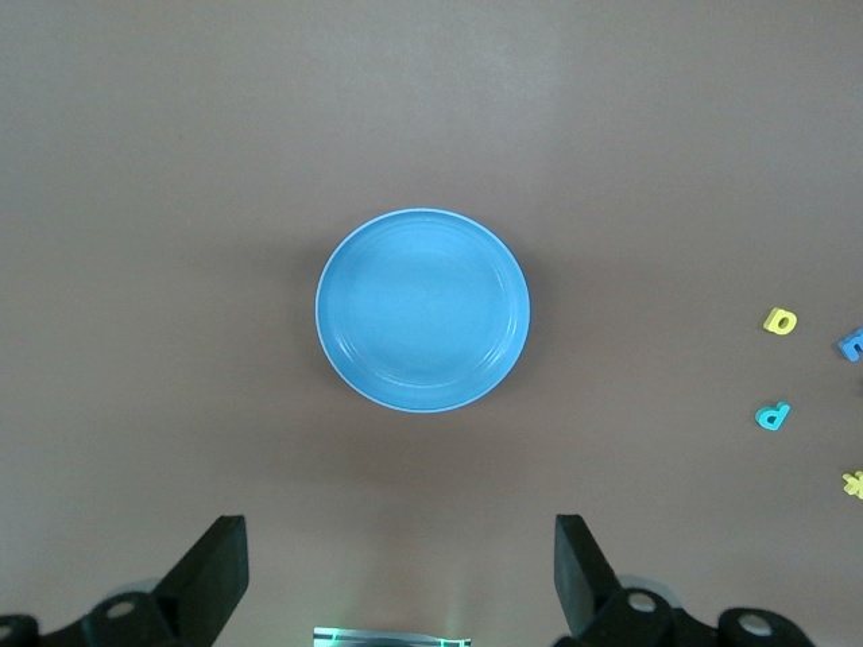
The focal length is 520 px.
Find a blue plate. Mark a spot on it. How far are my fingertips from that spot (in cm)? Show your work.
Where the fingertips would meet: at (402, 526), depth ≈ 16.4 cm
Blue plate: at (424, 303), depth ≈ 49.8 cm
Forward = object depth − fingertip depth = 49.8 − 16.4 = 33.4 cm
Right of the fingertips ≈ -0.1 cm
Down from the fingertips ≈ -8.6 cm
Distance = √(forward² + right² + down²) = √(33.4² + (-0.1)² + (-8.6)²) = 34.5 cm
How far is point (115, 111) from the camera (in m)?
0.446
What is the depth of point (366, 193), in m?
0.470
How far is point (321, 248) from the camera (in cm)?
48.6
